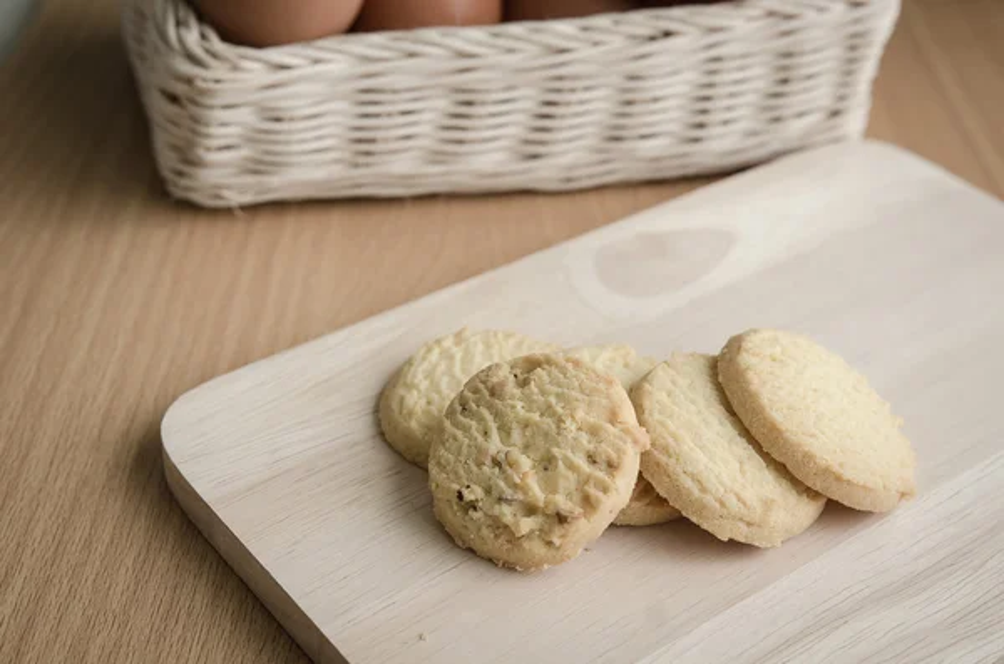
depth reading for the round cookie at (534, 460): 41.8 centimeters
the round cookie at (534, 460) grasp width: 5.3 centimeters
